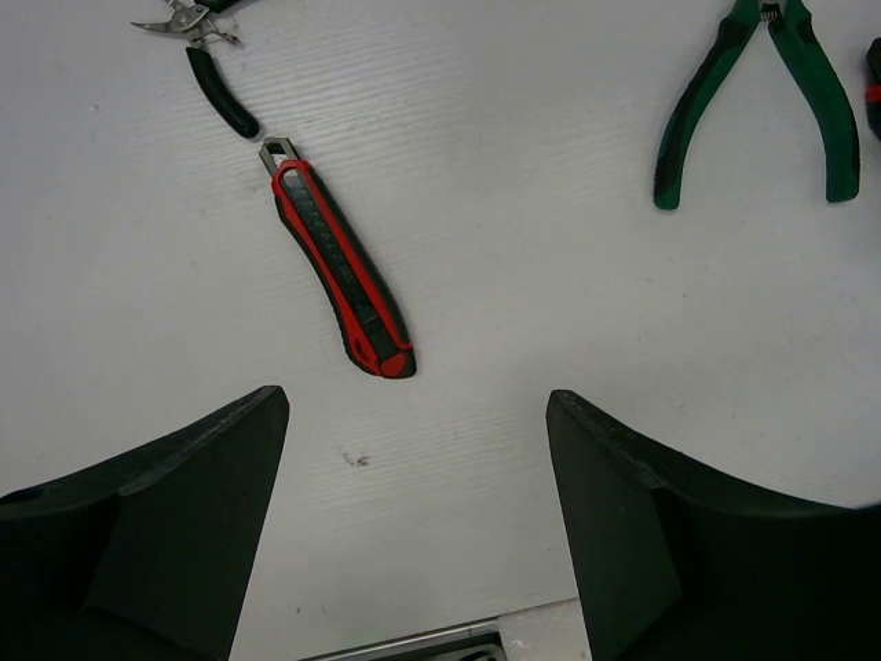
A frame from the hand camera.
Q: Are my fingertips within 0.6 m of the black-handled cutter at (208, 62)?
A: yes
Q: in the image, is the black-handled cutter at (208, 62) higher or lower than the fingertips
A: higher
